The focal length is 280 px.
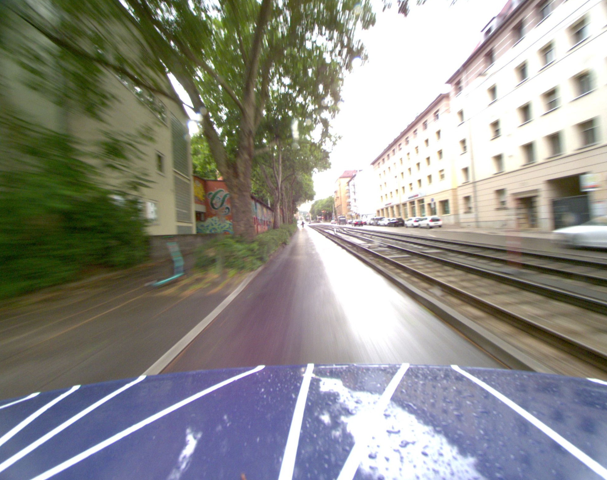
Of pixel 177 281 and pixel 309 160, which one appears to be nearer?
pixel 177 281

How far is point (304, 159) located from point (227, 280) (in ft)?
98.1

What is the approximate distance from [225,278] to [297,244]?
491 inches

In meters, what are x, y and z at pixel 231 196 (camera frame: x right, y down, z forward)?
(-2.71, -1.65, 10.55)

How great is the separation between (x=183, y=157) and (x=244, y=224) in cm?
1206

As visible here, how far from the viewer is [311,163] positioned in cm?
3855

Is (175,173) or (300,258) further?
(175,173)

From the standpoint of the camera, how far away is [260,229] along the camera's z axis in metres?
39.4

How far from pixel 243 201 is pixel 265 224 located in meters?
34.7

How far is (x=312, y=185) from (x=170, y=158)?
50.8 meters

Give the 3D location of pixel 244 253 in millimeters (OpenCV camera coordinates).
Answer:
(-2024, 446, 9666)

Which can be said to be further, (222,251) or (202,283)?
(222,251)

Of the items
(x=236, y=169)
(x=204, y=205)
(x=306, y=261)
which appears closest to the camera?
(x=236, y=169)

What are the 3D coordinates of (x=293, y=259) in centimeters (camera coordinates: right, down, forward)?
(-46, 85, 1253)

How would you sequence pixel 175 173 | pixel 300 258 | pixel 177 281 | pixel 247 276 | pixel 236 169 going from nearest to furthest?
pixel 177 281 → pixel 247 276 → pixel 236 169 → pixel 300 258 → pixel 175 173

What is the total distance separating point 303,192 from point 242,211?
56.0 meters

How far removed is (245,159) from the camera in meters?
10.2

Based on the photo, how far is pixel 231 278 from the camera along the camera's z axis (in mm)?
7728

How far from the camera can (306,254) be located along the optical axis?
14.4m

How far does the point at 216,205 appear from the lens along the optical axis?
985 inches

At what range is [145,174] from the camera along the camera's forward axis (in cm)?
1327

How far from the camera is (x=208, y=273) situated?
27.1 ft

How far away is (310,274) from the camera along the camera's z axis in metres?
9.07
